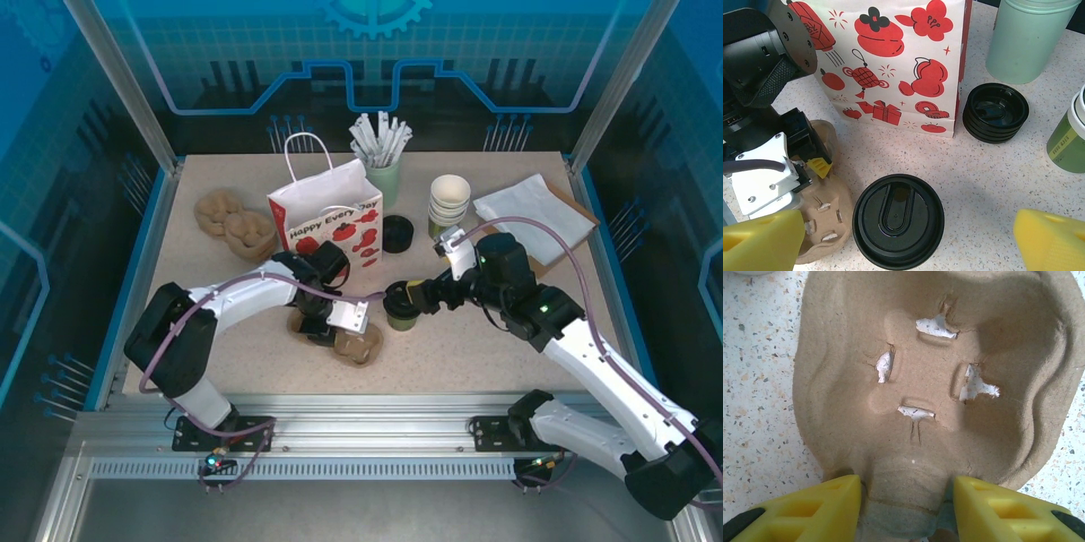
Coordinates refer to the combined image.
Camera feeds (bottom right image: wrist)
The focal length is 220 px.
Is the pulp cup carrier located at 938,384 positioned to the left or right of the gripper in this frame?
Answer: Right, judging by the image.
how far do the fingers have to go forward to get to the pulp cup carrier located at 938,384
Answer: Close to 4.9 cm.
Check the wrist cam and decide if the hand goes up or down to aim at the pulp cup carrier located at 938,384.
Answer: Direction: up.
